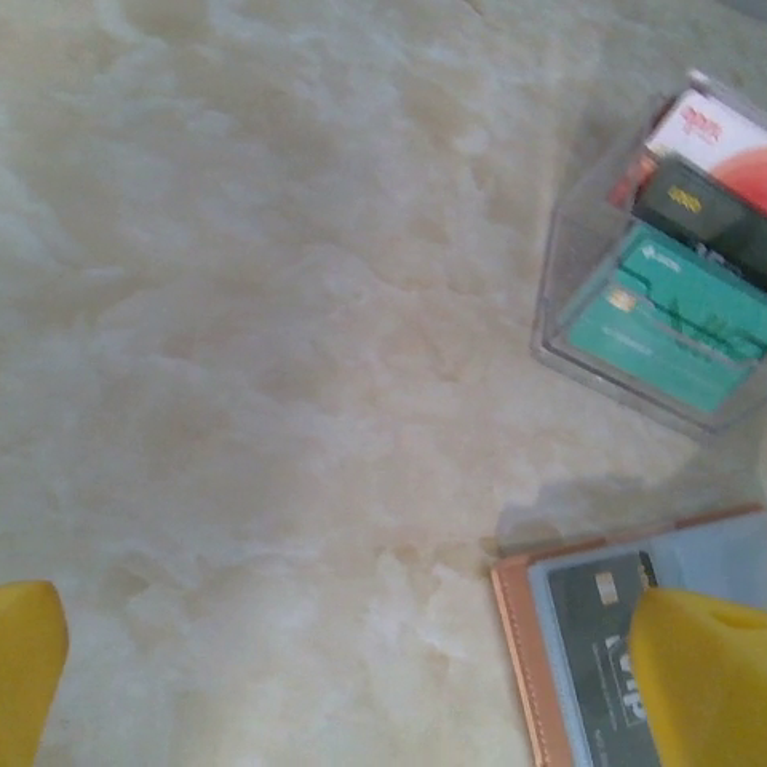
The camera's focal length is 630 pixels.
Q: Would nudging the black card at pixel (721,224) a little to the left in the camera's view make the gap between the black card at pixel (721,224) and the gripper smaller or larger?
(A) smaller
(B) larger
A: A
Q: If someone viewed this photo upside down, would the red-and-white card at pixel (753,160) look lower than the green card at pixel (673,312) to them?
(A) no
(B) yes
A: B
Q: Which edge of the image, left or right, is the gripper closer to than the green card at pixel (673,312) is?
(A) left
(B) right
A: A
